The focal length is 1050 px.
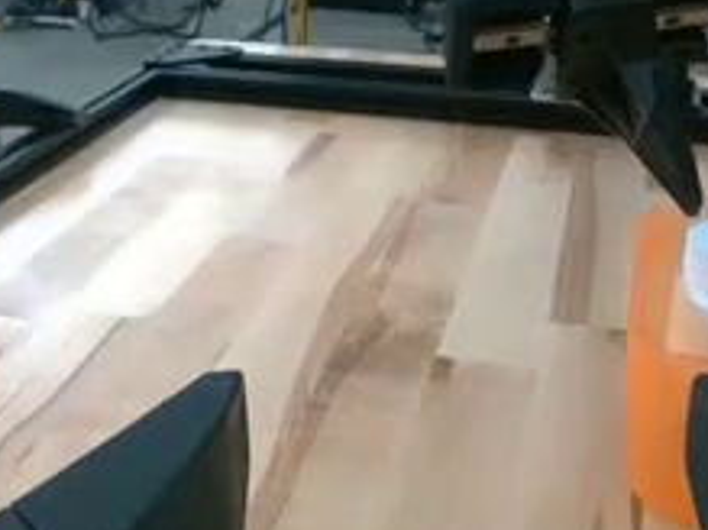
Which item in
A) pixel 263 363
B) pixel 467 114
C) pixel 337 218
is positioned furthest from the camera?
pixel 467 114

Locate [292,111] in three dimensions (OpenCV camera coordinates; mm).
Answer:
(-41, -104, 704)

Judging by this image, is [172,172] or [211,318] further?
[172,172]

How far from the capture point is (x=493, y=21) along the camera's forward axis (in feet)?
1.261

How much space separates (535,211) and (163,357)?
22.9 cm

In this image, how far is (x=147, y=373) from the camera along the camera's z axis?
42.4 cm

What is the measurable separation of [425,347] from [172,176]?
229 millimetres

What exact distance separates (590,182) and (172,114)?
0.281 m

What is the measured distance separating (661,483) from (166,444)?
0.282 meters

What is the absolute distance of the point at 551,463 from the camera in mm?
369

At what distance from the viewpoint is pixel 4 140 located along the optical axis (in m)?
0.661

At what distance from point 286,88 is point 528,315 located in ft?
1.023

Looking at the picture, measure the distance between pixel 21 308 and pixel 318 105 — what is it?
0.303m

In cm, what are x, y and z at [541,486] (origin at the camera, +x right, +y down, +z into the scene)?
(6.4, 7.5, 35.6)

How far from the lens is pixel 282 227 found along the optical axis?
0.545 metres

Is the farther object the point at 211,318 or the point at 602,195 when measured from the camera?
the point at 602,195

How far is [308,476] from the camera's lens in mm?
361

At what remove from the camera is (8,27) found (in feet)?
11.614

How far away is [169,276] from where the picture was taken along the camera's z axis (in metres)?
0.496

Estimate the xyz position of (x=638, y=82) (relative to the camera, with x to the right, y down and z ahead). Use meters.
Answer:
(0.099, -0.063, 0.359)

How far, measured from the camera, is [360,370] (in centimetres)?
42.6

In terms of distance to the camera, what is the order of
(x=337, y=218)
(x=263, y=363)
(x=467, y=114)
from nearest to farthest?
(x=263, y=363), (x=337, y=218), (x=467, y=114)
